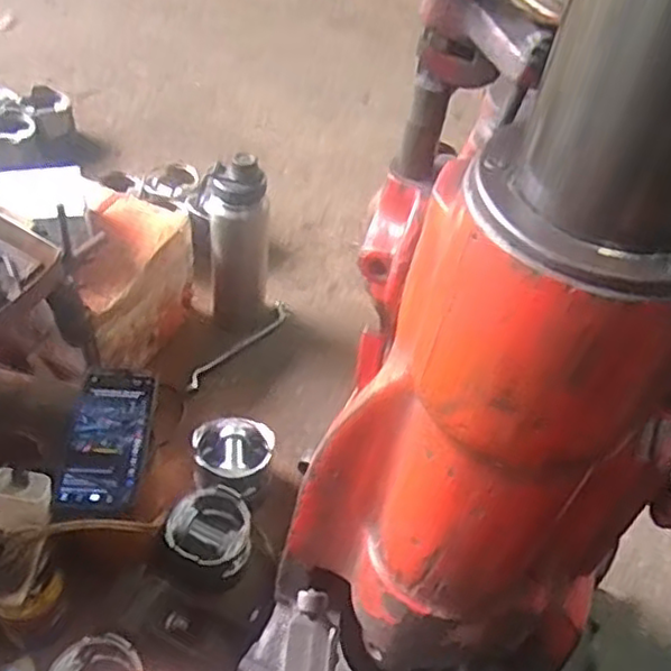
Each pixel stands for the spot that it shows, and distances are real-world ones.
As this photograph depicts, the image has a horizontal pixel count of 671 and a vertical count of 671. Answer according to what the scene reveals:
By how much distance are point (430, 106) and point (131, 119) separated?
1221mm

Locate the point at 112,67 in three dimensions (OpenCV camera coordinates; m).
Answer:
(-0.456, -0.544, 1.546)

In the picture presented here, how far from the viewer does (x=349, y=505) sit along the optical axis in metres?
0.407

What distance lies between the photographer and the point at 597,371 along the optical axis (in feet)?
0.791

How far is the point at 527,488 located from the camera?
0.985 ft

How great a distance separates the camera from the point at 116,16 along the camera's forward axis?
171.9 centimetres

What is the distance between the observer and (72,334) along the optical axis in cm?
67.9

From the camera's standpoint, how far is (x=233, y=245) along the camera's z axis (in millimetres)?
992

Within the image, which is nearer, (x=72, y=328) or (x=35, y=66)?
(x=72, y=328)

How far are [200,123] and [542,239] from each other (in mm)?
1321

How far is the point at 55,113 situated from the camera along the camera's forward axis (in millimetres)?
1286

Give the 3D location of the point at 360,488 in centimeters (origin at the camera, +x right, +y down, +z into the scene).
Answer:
(1.3, 8.1, 39.1)

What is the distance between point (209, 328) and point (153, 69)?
735 mm

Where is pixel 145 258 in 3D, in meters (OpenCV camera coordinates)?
(-0.240, -0.096, 0.937)

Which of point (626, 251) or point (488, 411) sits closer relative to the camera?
point (626, 251)

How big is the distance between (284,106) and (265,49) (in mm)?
230

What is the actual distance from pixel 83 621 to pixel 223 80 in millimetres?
1153

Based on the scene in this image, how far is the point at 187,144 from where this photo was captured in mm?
1422

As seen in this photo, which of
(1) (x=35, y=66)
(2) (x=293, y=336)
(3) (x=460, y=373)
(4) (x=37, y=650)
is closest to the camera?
(3) (x=460, y=373)

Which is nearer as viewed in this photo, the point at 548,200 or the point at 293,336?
the point at 548,200

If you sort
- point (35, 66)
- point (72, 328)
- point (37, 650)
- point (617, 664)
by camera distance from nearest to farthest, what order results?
1. point (72, 328)
2. point (37, 650)
3. point (617, 664)
4. point (35, 66)

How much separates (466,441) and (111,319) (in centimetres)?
69.4

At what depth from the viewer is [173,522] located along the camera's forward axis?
2.603 feet
